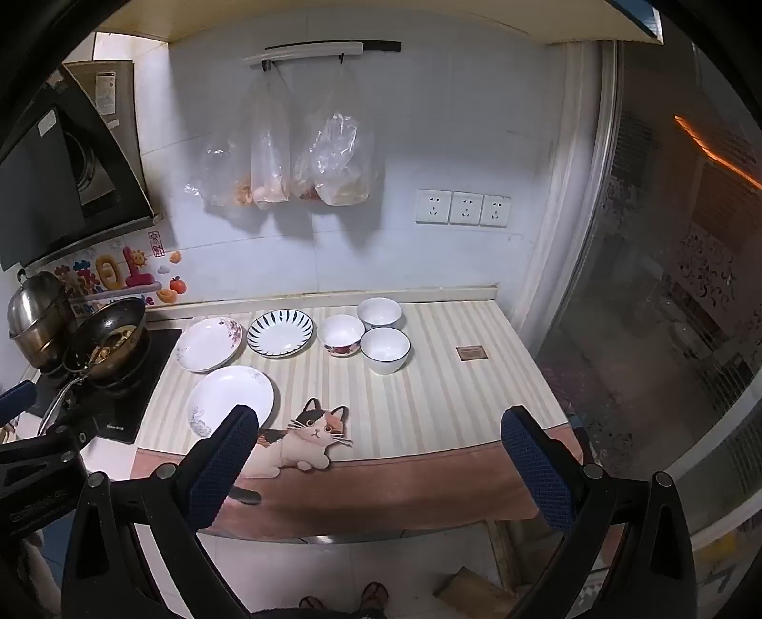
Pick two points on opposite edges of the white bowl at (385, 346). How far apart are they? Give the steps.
Physical size ~ 11.3 cm
Edges: (379, 327), (394, 371)
Size in pixels = sqrt((394 - 379)**2 + (371 - 327)**2) = 46 px
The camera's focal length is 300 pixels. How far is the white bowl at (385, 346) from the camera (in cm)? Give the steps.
Distance = focal length * physical size / size in pixels = 300 * 11.3 / 46 = 73.7 cm
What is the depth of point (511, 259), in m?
0.840
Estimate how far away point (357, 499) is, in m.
0.446
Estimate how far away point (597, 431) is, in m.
0.586
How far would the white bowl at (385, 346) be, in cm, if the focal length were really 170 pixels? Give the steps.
Distance = focal length * physical size / size in pixels = 170 * 11.3 / 46 = 41.8 cm
